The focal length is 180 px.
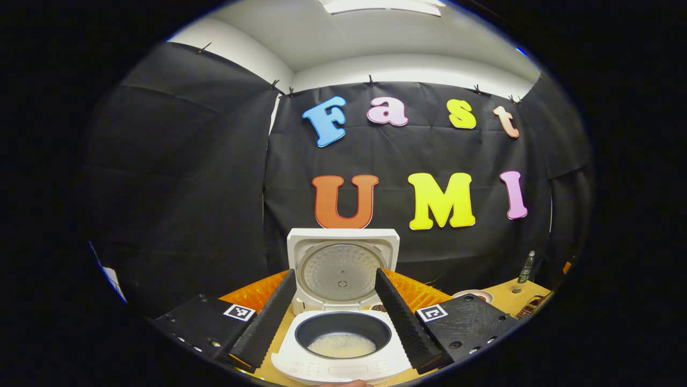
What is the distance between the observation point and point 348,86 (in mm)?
240

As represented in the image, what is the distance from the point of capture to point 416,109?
21.2 centimetres

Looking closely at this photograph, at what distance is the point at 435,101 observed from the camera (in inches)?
7.94
